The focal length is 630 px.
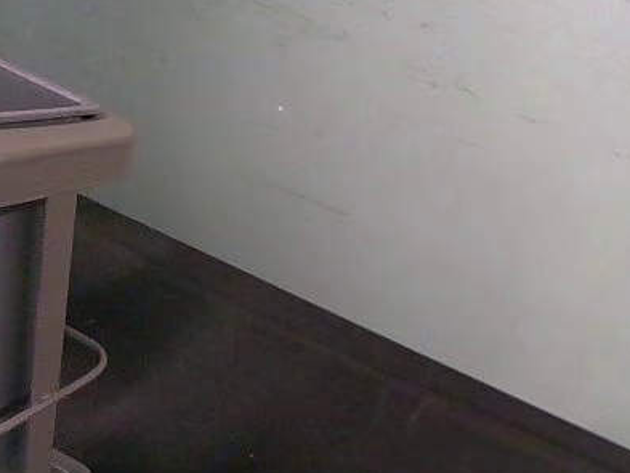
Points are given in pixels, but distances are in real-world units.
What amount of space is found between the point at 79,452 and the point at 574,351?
0.562m

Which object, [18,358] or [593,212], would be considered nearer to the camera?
[18,358]

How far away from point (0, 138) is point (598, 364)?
67.3 centimetres

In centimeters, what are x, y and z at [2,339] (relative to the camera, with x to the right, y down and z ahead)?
(-8.7, 2.9, 18.5)

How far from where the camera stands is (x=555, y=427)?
1.229 ft

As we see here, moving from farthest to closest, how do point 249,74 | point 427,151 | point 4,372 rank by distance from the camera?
1. point 249,74
2. point 427,151
3. point 4,372

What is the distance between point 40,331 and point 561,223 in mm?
571

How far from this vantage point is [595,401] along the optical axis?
68.6cm

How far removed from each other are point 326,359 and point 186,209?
0.498m

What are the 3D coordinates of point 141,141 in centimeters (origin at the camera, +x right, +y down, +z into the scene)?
(-21.6, -11.8, 83.3)

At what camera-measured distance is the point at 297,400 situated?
1.121ft

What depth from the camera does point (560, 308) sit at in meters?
0.673

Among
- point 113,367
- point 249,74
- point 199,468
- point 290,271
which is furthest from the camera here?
point 290,271

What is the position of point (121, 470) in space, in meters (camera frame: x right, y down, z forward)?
(-0.084, 0.102, 0.277)

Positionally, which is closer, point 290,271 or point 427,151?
point 427,151

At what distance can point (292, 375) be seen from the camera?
359 mm

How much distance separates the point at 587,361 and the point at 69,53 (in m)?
0.731

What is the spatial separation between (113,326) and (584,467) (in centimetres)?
28.1

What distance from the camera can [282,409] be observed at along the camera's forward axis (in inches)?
13.09

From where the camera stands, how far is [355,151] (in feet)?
2.362

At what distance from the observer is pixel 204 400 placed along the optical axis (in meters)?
0.326

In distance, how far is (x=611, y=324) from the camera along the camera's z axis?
2.144ft

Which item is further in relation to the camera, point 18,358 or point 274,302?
point 274,302
